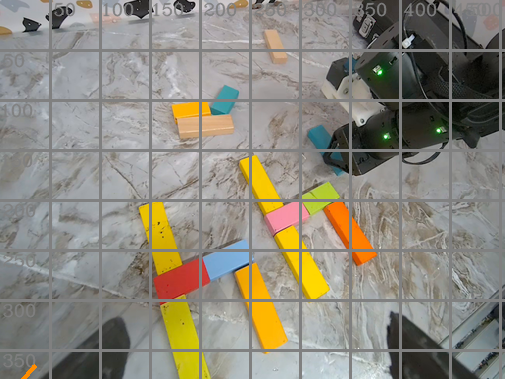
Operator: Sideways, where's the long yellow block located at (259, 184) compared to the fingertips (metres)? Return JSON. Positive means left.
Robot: {"left_m": -0.004}
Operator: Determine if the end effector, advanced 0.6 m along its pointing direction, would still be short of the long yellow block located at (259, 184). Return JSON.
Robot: {"answer": false}
